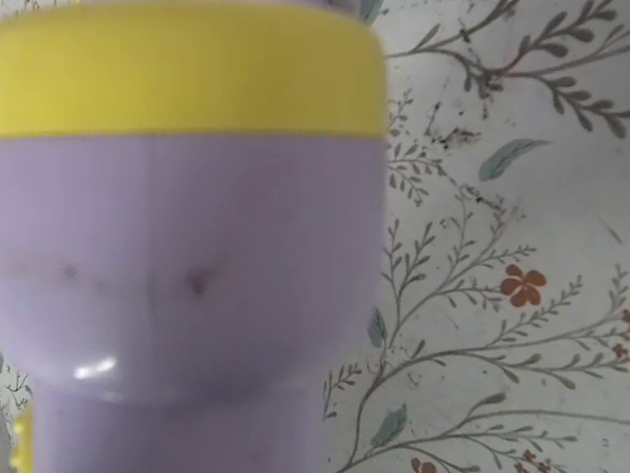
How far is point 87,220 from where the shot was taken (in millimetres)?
59

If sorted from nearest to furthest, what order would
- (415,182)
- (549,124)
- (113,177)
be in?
1. (113,177)
2. (549,124)
3. (415,182)

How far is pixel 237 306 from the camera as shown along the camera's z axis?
62 millimetres

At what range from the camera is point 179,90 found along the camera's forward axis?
59 millimetres

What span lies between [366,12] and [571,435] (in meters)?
0.154

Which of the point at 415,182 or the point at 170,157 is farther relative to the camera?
the point at 415,182

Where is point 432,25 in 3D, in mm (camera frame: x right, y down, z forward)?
(37, -67, 238)

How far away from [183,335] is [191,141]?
0.057 ft

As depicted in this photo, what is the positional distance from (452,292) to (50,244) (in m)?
0.203

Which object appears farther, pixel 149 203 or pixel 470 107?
pixel 470 107

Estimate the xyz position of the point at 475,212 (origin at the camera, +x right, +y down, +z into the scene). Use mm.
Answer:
(51, -7, 237)

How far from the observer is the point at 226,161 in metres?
0.061

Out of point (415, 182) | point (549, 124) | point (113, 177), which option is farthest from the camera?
point (415, 182)

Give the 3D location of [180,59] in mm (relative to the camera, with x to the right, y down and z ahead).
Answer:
(-13, -15, 59)

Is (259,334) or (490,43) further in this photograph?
(490,43)

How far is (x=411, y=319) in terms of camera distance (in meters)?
0.262

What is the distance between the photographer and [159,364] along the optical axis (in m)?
0.061

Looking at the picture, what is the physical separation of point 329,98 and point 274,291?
19mm

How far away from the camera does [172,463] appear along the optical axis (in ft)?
0.209

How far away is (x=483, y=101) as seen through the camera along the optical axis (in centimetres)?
22.9

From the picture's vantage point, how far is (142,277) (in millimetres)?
60

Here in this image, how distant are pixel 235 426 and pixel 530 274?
178mm
